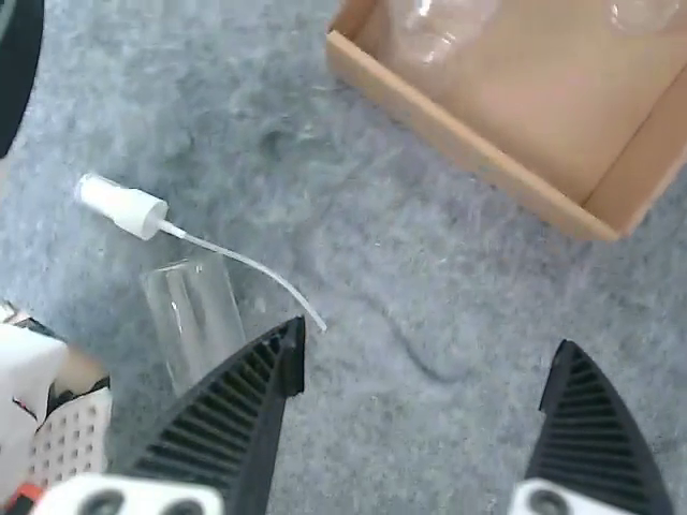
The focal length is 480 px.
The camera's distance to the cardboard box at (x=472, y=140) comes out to 221 millimeters.
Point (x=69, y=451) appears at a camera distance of 261 millimeters.
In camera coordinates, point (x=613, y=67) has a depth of 276 millimeters.
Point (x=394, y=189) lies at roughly 277 millimeters from the camera.
